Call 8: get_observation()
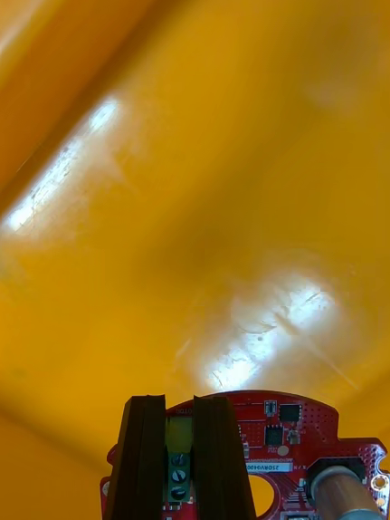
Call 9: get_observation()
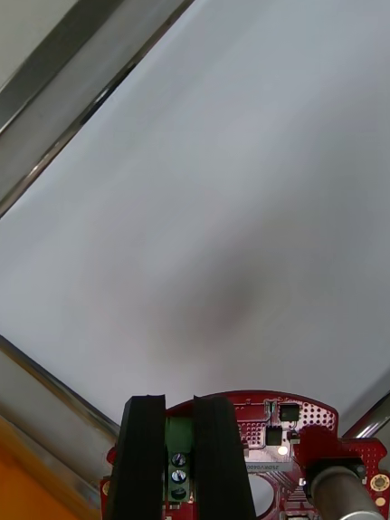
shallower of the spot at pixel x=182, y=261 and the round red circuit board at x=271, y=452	The round red circuit board at x=271, y=452.
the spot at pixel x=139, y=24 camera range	5.6 inches.
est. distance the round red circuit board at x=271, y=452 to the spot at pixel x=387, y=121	6.1 inches.
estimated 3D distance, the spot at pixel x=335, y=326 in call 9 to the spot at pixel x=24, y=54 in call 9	8.0 inches.
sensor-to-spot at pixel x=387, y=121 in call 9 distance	6.7 inches.
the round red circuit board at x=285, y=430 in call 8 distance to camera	4.9 inches.
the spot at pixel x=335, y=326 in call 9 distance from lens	7.5 inches.
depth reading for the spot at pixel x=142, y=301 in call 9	7.0 inches.
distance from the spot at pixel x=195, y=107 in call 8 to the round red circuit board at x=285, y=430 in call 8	5.0 inches.
